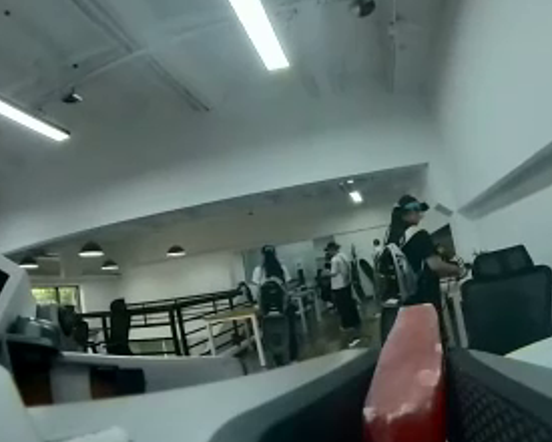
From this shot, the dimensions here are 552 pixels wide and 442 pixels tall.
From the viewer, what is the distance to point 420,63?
272.4cm

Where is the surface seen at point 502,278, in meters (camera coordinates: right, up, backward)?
(1.150, -0.330, -1.275)

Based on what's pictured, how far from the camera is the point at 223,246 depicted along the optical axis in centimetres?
558.3

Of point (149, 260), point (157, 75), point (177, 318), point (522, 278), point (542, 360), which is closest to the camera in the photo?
point (542, 360)

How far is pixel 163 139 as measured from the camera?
436.2 cm

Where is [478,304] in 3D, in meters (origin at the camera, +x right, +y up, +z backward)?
(1.022, -0.472, -1.329)

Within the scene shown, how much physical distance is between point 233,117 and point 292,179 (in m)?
1.18

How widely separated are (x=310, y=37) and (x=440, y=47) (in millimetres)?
1243

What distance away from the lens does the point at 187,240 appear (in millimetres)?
5870

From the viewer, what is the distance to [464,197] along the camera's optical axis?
2408 mm

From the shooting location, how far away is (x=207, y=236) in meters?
5.74

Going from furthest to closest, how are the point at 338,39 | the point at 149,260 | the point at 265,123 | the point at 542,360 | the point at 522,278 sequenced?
the point at 149,260, the point at 265,123, the point at 338,39, the point at 522,278, the point at 542,360

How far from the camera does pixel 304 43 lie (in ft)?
9.17

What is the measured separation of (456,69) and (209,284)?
5005 millimetres

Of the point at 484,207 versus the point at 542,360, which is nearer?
the point at 542,360

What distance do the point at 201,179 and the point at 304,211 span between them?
174.9 centimetres

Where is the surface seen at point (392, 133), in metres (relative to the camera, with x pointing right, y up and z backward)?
(1.277, 1.027, -3.268)

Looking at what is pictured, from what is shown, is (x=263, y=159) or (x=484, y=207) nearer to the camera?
(x=484, y=207)

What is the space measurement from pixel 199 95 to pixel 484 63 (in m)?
3.35

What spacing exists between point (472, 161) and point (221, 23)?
7.779ft

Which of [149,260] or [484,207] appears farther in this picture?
[149,260]

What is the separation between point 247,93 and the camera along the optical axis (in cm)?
398.3

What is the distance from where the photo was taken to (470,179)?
2158mm
